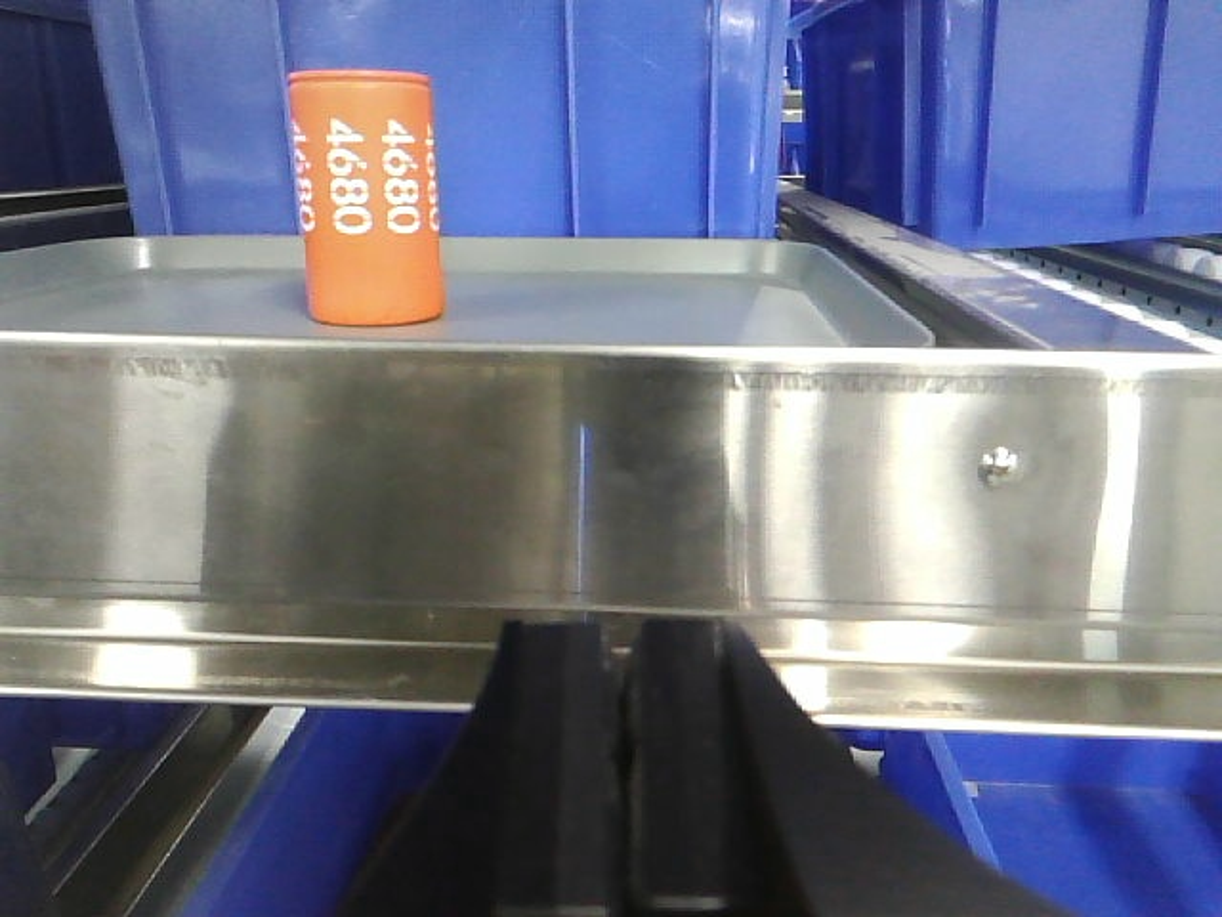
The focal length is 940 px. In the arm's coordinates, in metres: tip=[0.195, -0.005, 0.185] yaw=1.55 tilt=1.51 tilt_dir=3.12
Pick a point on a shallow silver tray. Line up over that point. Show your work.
Shallow silver tray: pixel (631, 285)
Going straight down, the gripper lands at: (613, 661)
Offset right in the image: about 0.010 m
Offset up in the image: about 0.307 m
Image right, in the arm's axes = (cos(yaw), sin(yaw)) = (cos(1.55), sin(1.55)) = (0.021, 1.000)
Image up, in the arm's axes = (-sin(yaw), cos(yaw)) = (-1.000, 0.021)
Move = offset right * image right + offset up * image up = 0.010 * (0.021, 1.000) + 0.307 * (-1.000, 0.021) = (-0.307, 0.016) m
New position = tip + move = (0.195, -0.005) + (-0.307, 0.016) = (-0.112, 0.011) m
Distance to move = sqrt((-0.307)^2 + 0.016^2) = 0.307 m
Already lined up (within 0.02 m)? 0.307 >= 0.02, so no
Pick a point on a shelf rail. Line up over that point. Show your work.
Shelf rail: pixel (611, 470)
Going straight down, the gripper lands at: (613, 661)
Offset right in the image: about 0.000 m
Offset up in the image: about 0.087 m
Image right, in the arm's axes = (cos(yaw), sin(yaw)) = (cos(1.55), sin(1.55)) = (0.021, 1.000)
Image up, in the arm's axes = (-sin(yaw), cos(yaw)) = (-1.000, 0.021)
Move = offset right * image right + offset up * image up = 0.000 * (0.021, 1.000) + 0.087 * (-1.000, 0.021) = (-0.087, 0.002) m
New position = tip + move = (0.195, -0.005) + (-0.087, 0.002) = (0.108, -0.003) m
Distance to move = sqrt((-0.087)^2 + 0.002^2) = 0.087 m
Already lined up (within 0.02 m)? 0.087 >= 0.02, so no
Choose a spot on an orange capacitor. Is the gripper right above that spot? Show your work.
Orange capacitor: pixel (365, 197)
Going straight down, the gripper lands at: (613, 661)
Offset right in the image: about -0.077 m
Offset up in the image: about 0.211 m
Image right, in the arm's axes = (cos(yaw), sin(yaw)) = (cos(1.55), sin(1.55)) = (0.021, 1.000)
Image up, in the arm's axes = (-sin(yaw), cos(yaw)) = (-1.000, 0.021)
Move = offset right * image right + offset up * image up = -0.077 * (0.021, 1.000) + 0.211 * (-1.000, 0.021) = (-0.213, -0.073) m
New position = tip + move = (0.195, -0.005) + (-0.213, -0.073) = (-0.018, -0.078) m
Distance to move = sqrt((-0.213)^2 + (-0.073)^2) = 0.225 m
Lined up (within 0.02 m)? 0.225 >= 0.02, so no
